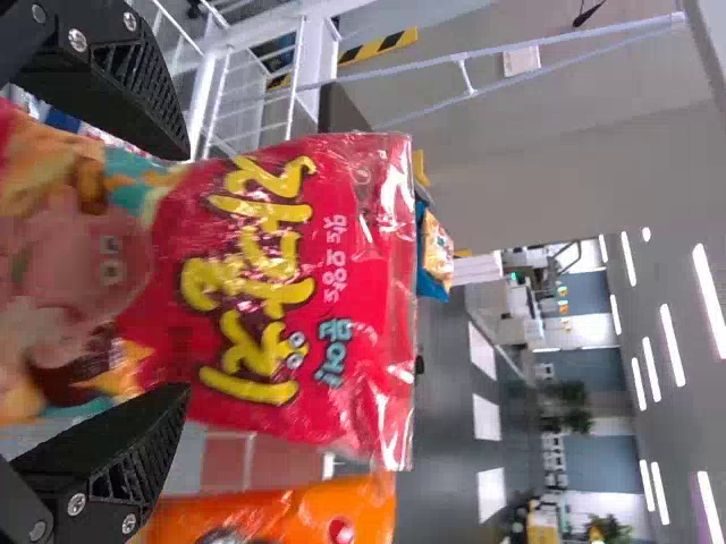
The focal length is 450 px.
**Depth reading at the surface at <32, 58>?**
100 millimetres

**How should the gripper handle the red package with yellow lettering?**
Grip it gently so the packaging isn't crushed or torn.

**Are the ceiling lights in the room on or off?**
On

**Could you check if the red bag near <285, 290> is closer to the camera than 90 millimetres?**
nope

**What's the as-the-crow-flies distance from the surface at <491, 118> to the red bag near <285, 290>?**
1466 millimetres

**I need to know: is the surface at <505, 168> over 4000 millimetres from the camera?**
nope

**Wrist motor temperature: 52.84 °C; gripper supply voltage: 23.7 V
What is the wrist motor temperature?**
52.84 °C

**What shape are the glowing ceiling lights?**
Long, thin strips

